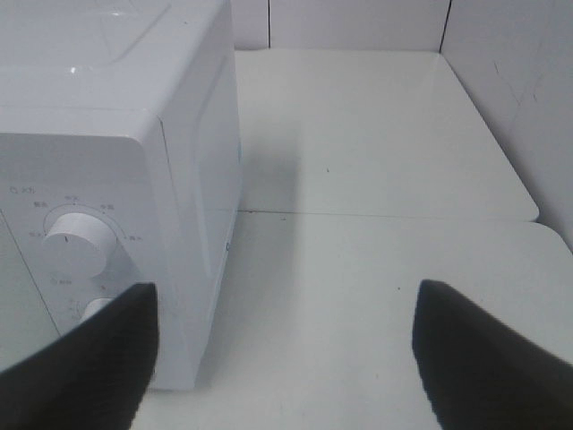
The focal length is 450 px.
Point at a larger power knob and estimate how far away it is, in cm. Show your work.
Pixel: (81, 244)
Endpoints: (49, 230), (108, 260)
Apparent size = √((108 − 49)² + (260 − 230)²) = 66 px
Real size ≈ 3.6 cm
Depth = focal length × real size ÷ apparent size = 450 × 3.6 ÷ 66 = 24.5 cm
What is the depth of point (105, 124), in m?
0.240
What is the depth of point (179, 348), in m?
0.338
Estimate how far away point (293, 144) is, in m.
0.732
